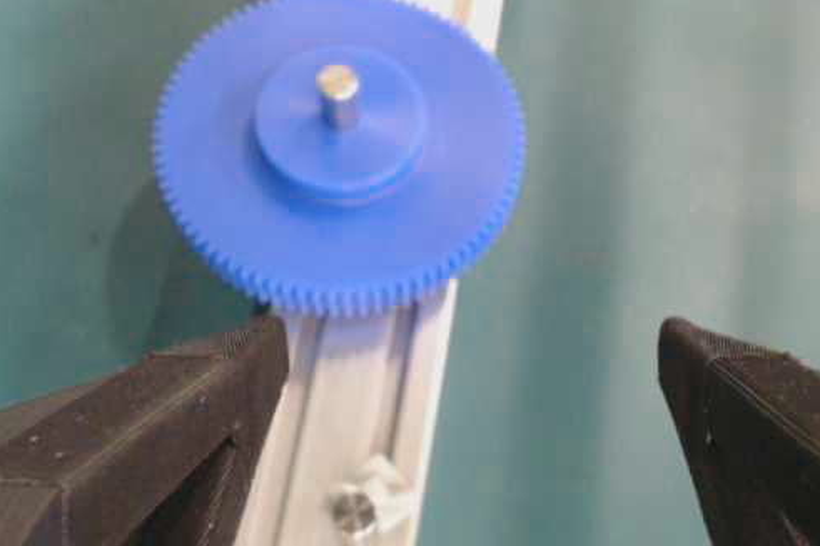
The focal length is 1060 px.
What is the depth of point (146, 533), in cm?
13.4
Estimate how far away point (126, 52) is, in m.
0.414
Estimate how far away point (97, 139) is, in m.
0.395
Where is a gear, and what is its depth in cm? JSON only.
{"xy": [341, 137], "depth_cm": 33.8}
